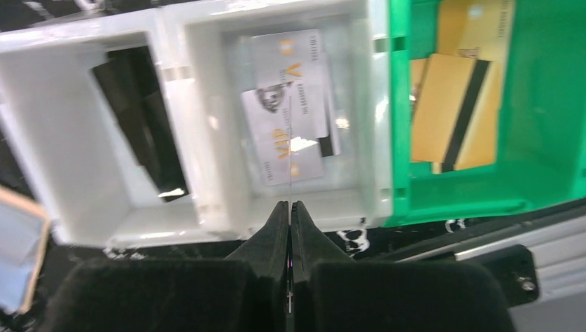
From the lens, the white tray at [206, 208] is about 20.3 cm away.
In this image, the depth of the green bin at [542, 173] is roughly 21.0 cm.
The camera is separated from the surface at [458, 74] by 23.4 cm.
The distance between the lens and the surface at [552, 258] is 29.9 cm.
